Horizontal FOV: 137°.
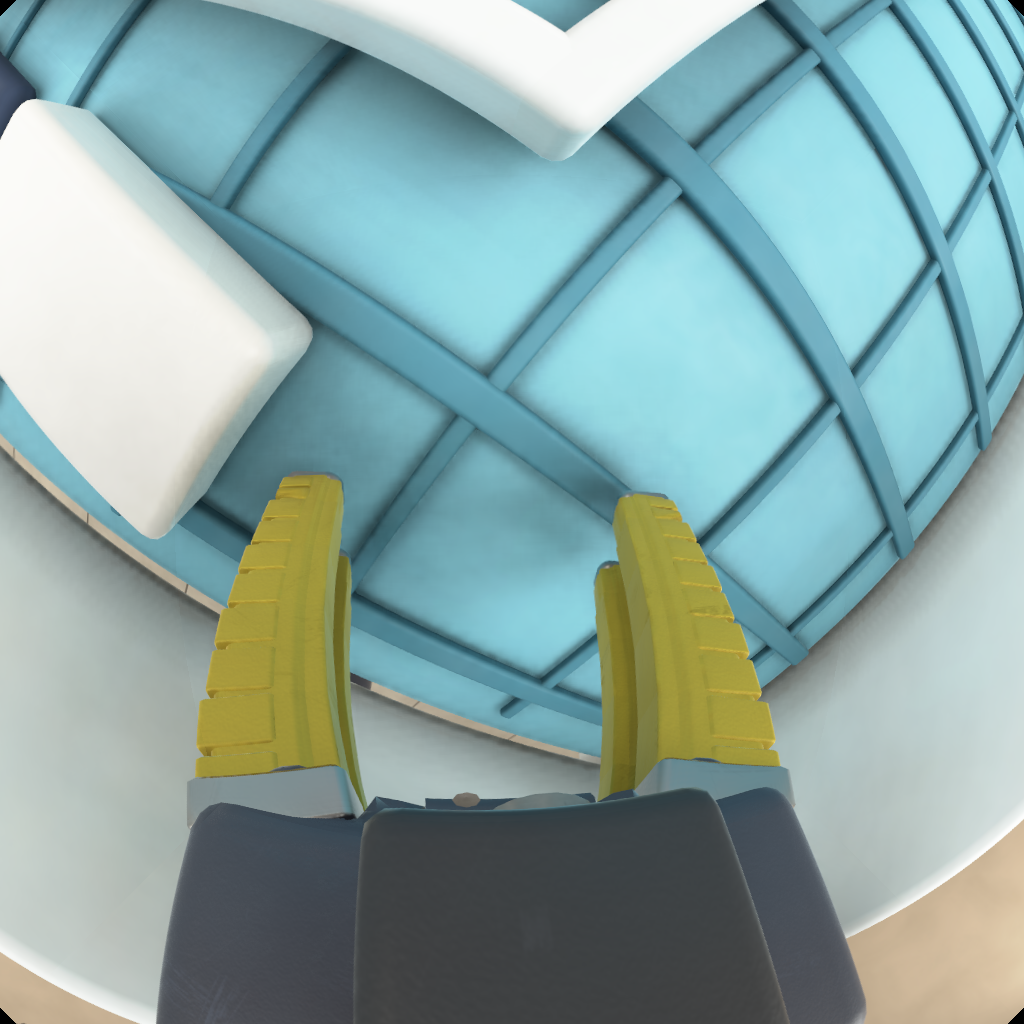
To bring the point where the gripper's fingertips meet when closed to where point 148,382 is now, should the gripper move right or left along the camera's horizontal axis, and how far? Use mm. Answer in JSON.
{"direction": "left", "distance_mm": 89}

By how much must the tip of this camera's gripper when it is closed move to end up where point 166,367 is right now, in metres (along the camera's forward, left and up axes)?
(-0.062, 0.081, 0.049)

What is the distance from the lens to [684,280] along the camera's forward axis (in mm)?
128

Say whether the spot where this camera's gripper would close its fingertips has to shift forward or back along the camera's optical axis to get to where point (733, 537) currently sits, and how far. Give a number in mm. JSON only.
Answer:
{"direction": "forward", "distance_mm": 42}

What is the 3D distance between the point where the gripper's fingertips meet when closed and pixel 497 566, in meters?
0.039

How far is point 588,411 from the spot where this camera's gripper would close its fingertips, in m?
0.061

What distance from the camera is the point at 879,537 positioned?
20.0 cm

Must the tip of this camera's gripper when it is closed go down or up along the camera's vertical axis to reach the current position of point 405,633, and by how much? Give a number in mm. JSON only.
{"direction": "down", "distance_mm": 46}

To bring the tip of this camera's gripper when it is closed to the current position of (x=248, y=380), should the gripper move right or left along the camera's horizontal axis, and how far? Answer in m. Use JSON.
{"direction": "left", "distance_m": 0.057}

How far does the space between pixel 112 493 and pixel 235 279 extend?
82mm

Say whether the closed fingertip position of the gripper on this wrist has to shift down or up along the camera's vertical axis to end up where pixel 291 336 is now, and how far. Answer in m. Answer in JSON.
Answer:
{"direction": "up", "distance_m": 0.060}

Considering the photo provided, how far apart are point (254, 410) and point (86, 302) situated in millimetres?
70

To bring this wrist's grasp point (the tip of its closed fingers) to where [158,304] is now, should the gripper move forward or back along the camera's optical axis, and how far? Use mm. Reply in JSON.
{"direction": "back", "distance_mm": 71}

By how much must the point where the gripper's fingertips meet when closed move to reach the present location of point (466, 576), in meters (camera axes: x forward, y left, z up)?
(0.038, 0.008, -0.018)

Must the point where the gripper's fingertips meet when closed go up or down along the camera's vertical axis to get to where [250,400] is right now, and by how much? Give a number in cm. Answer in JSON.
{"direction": "up", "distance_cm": 4.2}

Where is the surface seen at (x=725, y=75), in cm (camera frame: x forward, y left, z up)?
(8.3, -7.8, 15.9)

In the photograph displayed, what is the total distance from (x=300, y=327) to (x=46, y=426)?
10.4 centimetres

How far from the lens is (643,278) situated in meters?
0.127

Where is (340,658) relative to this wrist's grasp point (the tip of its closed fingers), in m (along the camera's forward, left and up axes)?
(-0.042, 0.035, -0.029)

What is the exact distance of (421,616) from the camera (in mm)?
194
